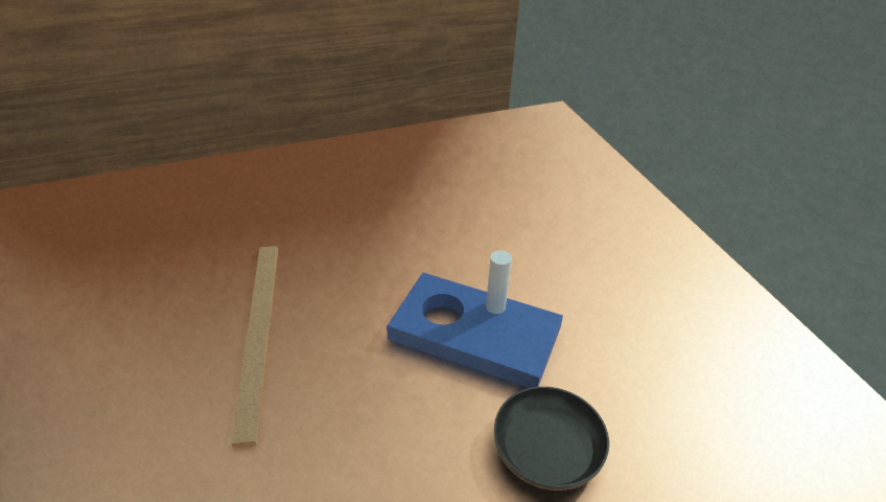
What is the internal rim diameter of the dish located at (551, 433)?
approx. 2.9 in
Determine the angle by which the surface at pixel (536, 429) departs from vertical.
approx. 90 degrees
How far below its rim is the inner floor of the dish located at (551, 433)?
approx. 0.5 in
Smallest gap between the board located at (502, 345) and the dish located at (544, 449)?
approx. 0.3 in
